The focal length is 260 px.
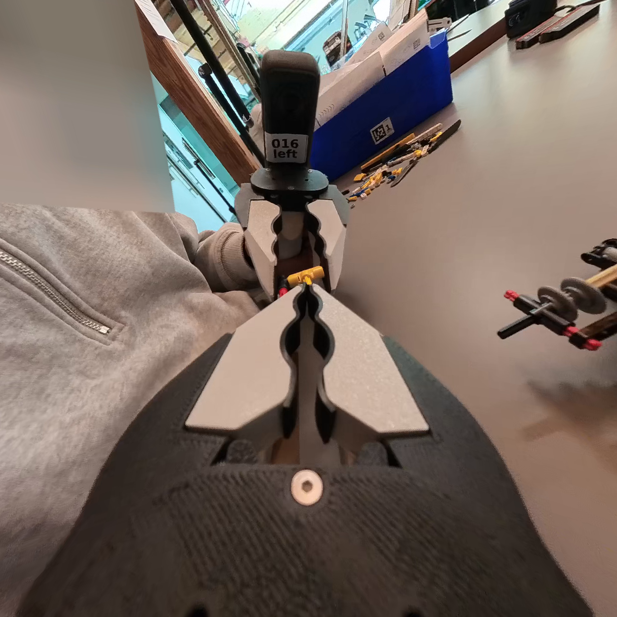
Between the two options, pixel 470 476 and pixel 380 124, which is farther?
pixel 380 124

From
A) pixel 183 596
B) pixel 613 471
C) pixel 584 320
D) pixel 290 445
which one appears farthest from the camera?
pixel 290 445

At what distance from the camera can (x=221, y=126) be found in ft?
5.377

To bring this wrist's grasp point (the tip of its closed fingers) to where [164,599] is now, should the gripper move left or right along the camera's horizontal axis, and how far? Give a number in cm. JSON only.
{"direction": "left", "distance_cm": 2.1}

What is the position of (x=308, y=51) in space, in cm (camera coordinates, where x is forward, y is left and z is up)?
(418.0, 0.3, 415.4)

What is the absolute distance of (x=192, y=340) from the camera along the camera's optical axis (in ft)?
0.765

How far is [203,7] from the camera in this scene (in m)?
4.150

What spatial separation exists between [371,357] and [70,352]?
18.9 cm

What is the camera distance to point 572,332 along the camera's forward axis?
10.5cm

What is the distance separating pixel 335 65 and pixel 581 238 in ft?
6.357

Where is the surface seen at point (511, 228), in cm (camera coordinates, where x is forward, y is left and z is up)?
(20.8, -16.3, 6.4)

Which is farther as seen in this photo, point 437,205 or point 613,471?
point 437,205

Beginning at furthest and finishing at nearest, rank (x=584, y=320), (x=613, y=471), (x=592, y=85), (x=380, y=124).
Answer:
(x=380, y=124), (x=592, y=85), (x=584, y=320), (x=613, y=471)

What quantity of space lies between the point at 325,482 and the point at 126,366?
0.614 ft

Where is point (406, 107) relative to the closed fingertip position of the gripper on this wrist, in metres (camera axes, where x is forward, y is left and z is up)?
(0.334, -0.184, 0.363)

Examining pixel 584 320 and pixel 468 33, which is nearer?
pixel 584 320

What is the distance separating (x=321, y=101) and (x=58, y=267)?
1.683 feet

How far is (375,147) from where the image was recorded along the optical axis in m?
0.533

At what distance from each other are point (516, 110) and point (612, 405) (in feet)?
1.274

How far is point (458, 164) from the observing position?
322 millimetres

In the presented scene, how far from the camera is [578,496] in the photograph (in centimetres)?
10.1

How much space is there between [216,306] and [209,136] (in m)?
1.876

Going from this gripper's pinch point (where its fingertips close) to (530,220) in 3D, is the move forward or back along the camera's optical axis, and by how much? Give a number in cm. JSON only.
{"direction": "forward", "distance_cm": 5.0}

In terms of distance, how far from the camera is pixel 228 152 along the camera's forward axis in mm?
1736

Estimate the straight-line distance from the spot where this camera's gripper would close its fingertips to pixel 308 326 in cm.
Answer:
12.4

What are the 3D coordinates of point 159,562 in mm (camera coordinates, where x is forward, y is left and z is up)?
(41, 24, -40)

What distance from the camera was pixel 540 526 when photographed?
0.330ft
